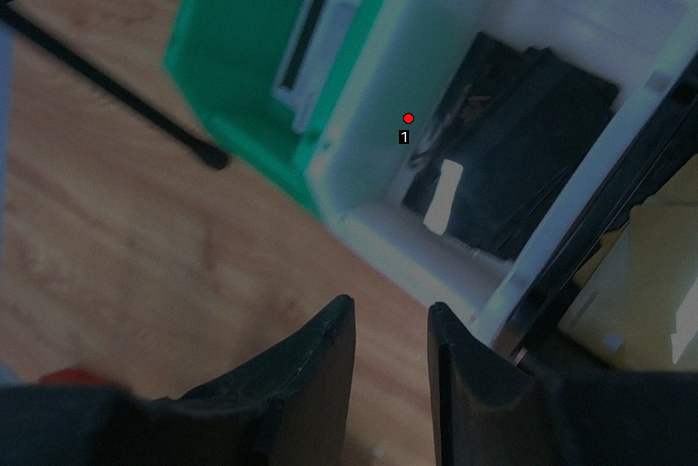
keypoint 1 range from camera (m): 0.252
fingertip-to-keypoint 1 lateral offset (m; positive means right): 0.006
